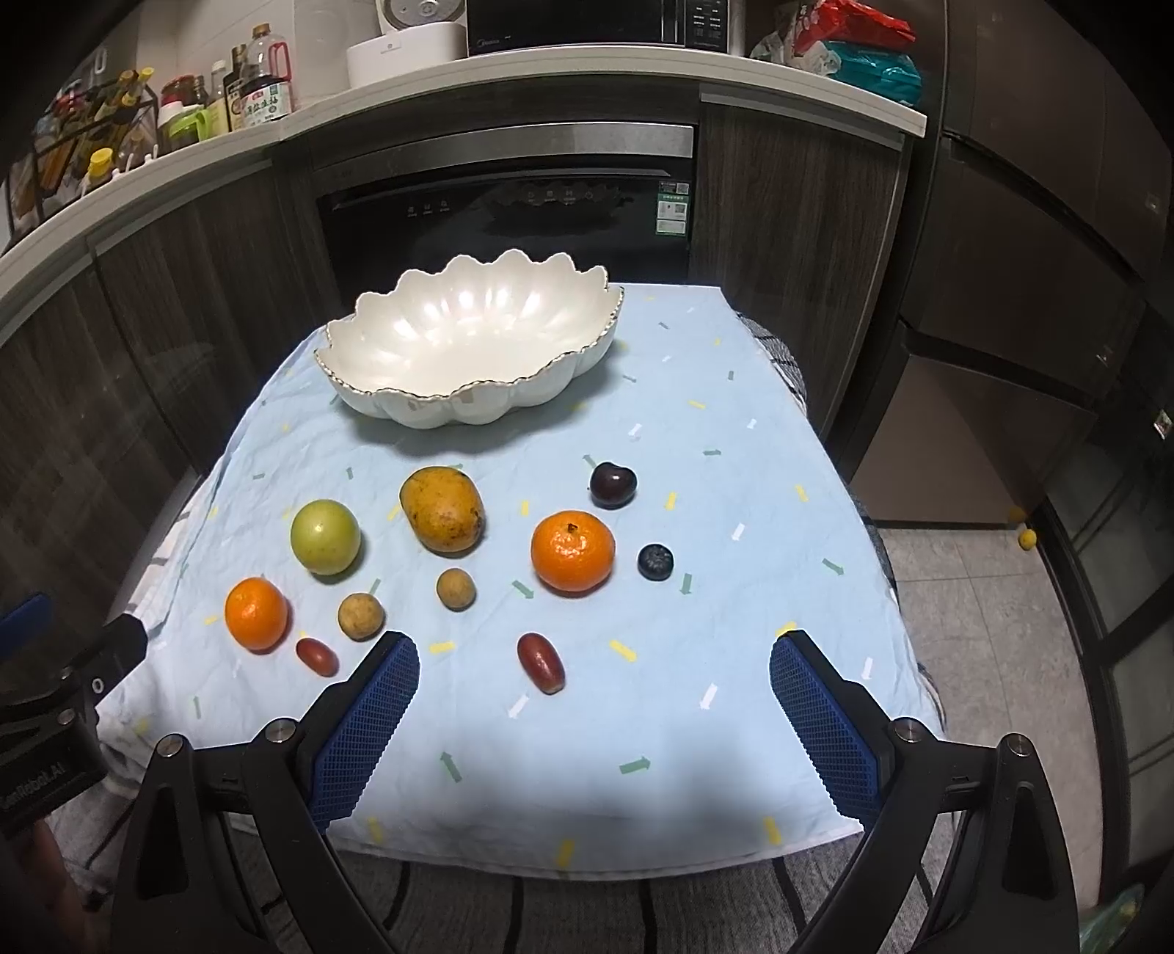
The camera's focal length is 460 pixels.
Suppose someone exchanges the positions of the green apple at (324, 535) and the dark cherry at (613, 486); where would the dark cherry at (613, 486) sit relative to the green apple at (324, 535) in the photo, left or right?
=> Left.
From the camera's view, the space between the green apple at (324, 535) and the dark cherry at (613, 486) lies on which side of the dark cherry at (613, 486), left or right?
=> Left.
Suppose the mango at (442, 509) gets packed so it sits right over the blueberry at (654, 561). In the photo, does the mango at (442, 509) move right or left?
=> Right.
Which word wrongly describes where the blueberry at (654, 561) is relative to the mango at (442, 509), left or right?
=> Left.
